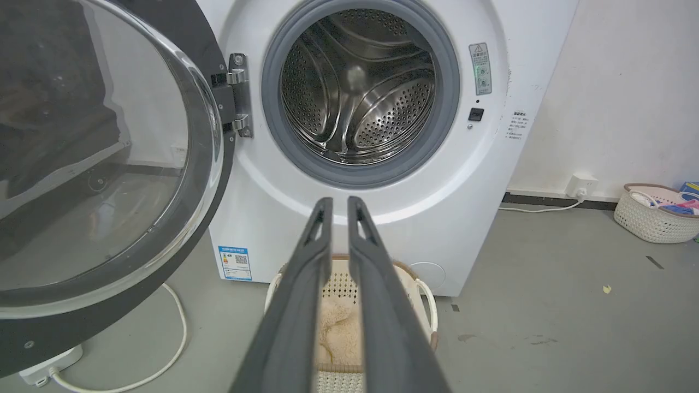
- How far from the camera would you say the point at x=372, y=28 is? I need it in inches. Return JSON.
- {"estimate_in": 25.3}
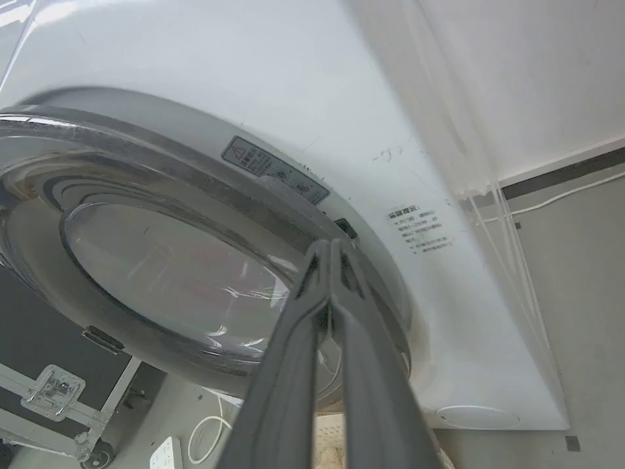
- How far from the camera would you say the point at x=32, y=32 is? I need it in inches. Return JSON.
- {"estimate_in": 7.4}
